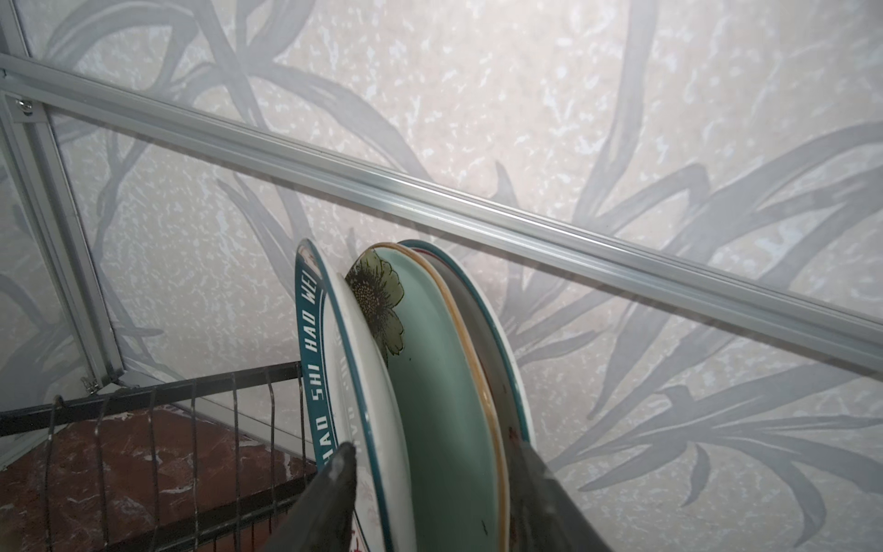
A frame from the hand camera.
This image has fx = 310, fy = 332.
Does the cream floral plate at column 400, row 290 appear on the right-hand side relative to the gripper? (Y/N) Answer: N
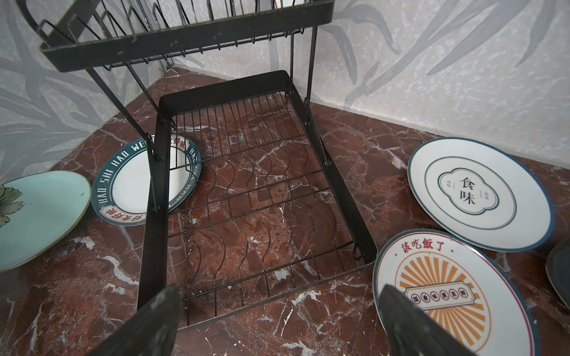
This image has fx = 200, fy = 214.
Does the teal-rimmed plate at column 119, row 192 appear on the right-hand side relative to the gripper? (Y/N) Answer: N
